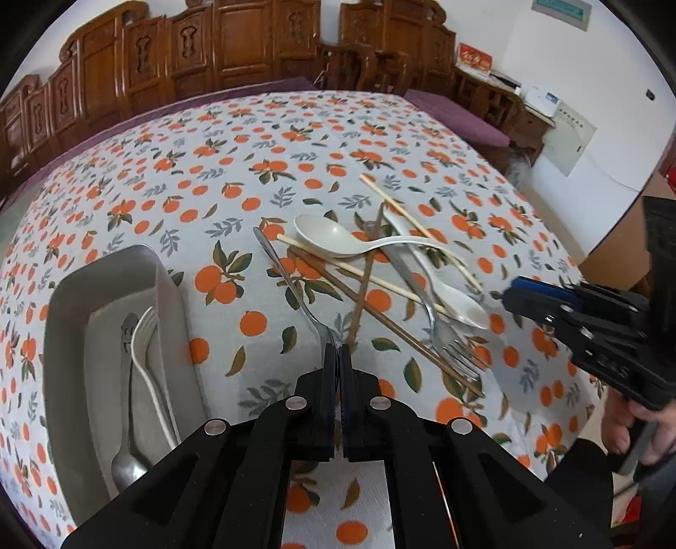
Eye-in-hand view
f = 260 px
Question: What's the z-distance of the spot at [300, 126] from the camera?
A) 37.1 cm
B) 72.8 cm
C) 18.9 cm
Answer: A

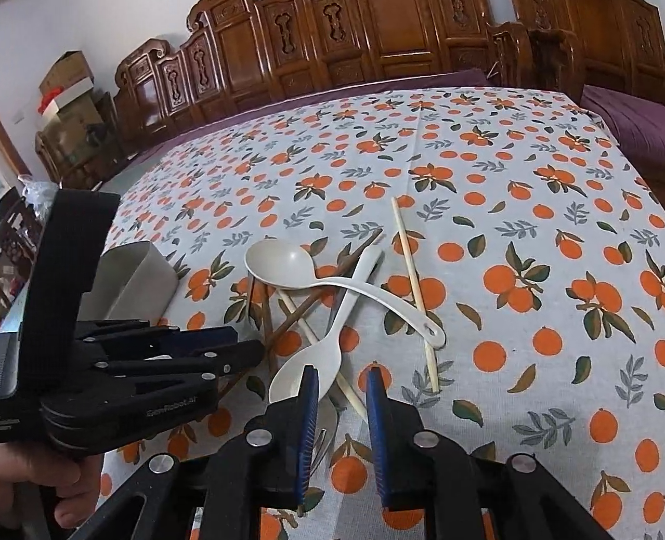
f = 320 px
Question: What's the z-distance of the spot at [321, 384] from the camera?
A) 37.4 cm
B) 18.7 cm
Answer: B

